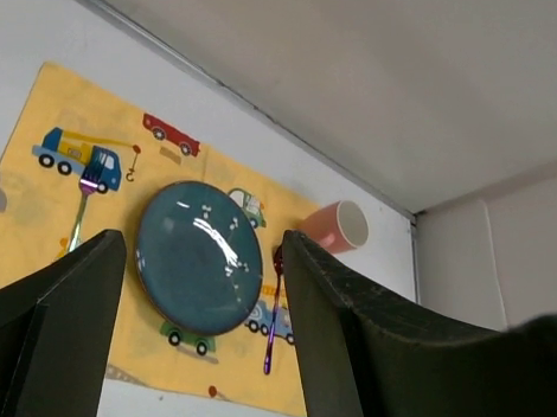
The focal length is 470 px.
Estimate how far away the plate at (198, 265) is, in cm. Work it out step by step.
True size: about 21.3 cm
Opposite edges: (173, 183), (223, 333)
Size in the image = sqrt((223 - 173)^2 + (333 - 183)^2) = 158 px
Distance from the camera = focal length * true size / size in the image = 470 * 21.3 / 158 = 63.4 cm
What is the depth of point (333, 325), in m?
0.085
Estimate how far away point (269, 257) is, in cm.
74.2
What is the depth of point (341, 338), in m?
0.079
